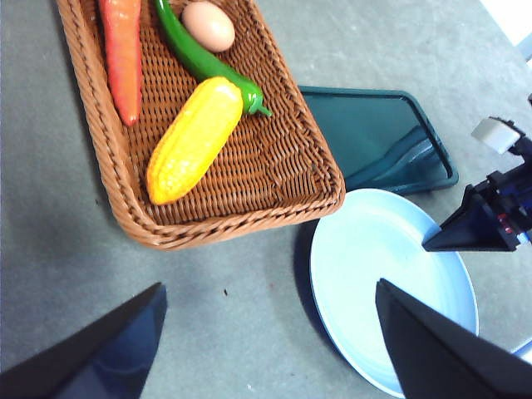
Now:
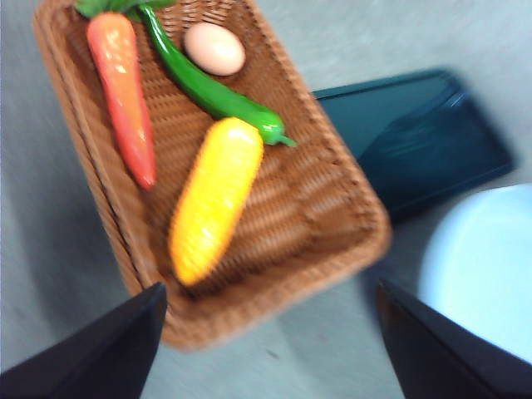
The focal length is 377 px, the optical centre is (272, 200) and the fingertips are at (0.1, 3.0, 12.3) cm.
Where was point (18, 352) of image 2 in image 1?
out of view
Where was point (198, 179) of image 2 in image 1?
[183, 119]
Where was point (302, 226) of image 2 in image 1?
[266, 187]
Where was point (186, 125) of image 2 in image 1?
[173, 83]
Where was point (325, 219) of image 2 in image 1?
[288, 183]
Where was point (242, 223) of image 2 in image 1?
[214, 174]
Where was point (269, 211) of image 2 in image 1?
[240, 170]
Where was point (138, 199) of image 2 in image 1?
[121, 133]
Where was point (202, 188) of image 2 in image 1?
[186, 126]
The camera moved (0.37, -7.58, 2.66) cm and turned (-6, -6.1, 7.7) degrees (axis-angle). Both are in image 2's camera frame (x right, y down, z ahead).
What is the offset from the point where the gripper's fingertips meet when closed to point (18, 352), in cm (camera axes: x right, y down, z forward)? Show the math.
Same point in image 1: out of view, so can't triangulate
Estimated depth: about 25.7 cm
Right of the camera = (x - centre x) * depth / focal length = (18 - 272) * 25.7 / 377 = -17.3 cm
Down from the camera = (y - centre y) * depth / focal length = (352 - 200) * 25.7 / 377 = 10.4 cm
Offset = (right, down, depth) - fingertips = (-17.3, 10.4, 25.7) - (0.1, 3.0, 12.3) = (-17.4, 7.4, 13.4) cm
Between the fingers? no
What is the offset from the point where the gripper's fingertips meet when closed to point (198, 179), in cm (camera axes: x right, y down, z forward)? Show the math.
Same point in image 1: (183, 119)
Lens distortion: small
Without the rotation = (183, 119) rotated by (6, 6.1, -7.7) degrees = (210, 89)
Shift in y = 89 - 179 = -90 px
Pixels from centre = 89 - 200 = -111 px
Depth = (focal length * move down - pixels from centre * move ahead) / shift = (377 * (-7.58) - (-111) * 2.66) / (-90) = (-2857.66 - (-295.26)) / (-90) = -2562.4 / (-90) = 28.5 cm
Right of the camera = (x - centre x) * depth / focal length = (198 - 272) * 28.5 / 377 = -5.6 cm
Down from the camera = (y - centre y) * depth / focal length = (179 - 200) * 28.5 / 377 = -1.6 cm
Offset = (right, down, depth) - fingertips = (-5.6, -1.6, 28.5) - (0.1, 3.0, 12.3) = (-5.7, -4.6, 16.2) cm
Between the fingers? no
